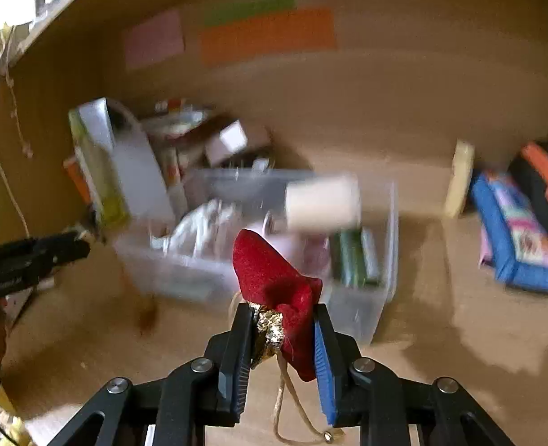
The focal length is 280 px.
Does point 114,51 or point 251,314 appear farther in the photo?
point 114,51

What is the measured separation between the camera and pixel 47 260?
17.6 centimetres

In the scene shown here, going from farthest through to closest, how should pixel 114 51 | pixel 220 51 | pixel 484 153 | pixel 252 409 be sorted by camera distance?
pixel 114 51 → pixel 220 51 → pixel 484 153 → pixel 252 409

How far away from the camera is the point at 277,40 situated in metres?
0.328

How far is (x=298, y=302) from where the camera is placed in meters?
0.112

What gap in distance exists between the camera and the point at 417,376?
171 millimetres

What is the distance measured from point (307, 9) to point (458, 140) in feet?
0.881

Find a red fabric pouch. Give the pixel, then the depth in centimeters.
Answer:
(272,274), 11.9 centimeters

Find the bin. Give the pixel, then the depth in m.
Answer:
(203, 269), 0.212 m

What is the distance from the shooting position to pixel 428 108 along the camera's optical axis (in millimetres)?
305

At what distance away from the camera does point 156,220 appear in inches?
11.74

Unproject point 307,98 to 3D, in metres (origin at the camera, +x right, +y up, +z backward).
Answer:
(0.047, 0.177, -0.366)

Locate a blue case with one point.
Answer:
[522, 238]

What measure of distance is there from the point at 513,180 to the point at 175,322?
43.8 centimetres

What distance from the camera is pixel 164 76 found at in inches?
16.39

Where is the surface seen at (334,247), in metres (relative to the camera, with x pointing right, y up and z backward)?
(0.053, -0.021, -0.240)

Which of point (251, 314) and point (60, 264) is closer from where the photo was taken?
point (251, 314)

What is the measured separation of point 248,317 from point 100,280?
0.320m

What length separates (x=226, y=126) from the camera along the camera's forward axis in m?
0.434

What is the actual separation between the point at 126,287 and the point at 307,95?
352 mm
